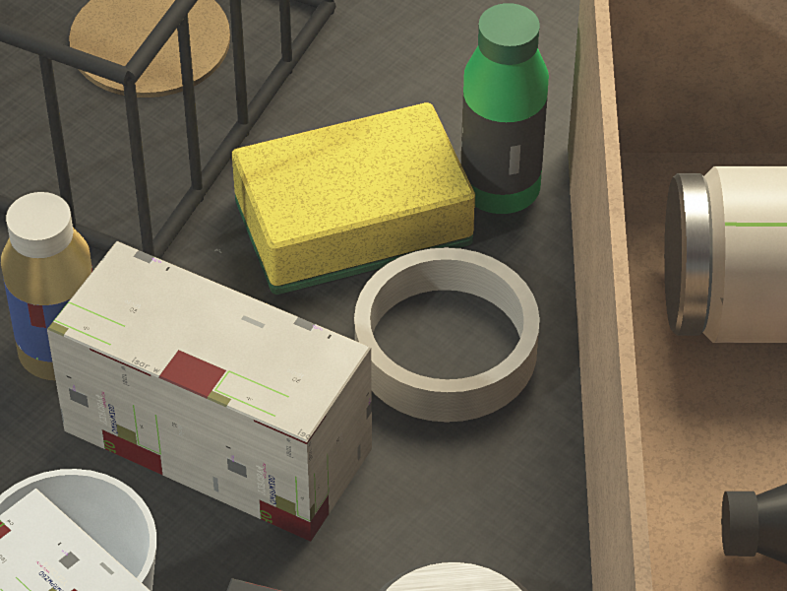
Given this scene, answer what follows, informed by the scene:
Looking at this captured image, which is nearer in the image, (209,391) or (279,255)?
(209,391)

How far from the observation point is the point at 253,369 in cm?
110.9

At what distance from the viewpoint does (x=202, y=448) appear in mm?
1133

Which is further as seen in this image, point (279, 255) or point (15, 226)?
point (279, 255)

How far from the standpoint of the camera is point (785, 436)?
118.2 cm

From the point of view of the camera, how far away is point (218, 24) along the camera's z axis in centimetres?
136.0

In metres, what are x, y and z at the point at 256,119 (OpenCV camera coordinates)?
(-0.074, -0.094, 1.311)

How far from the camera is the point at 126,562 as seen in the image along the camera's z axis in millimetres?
1083

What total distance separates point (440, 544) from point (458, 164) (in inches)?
8.29

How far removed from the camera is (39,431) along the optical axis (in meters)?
1.19

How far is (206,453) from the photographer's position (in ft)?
3.72

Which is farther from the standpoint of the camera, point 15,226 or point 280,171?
point 280,171

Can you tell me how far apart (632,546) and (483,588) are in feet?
0.51

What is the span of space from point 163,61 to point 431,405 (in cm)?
28.2

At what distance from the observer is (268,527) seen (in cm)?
115.1

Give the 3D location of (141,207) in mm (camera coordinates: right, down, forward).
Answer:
(-126, -44, 1213)

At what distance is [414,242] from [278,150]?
8.5cm
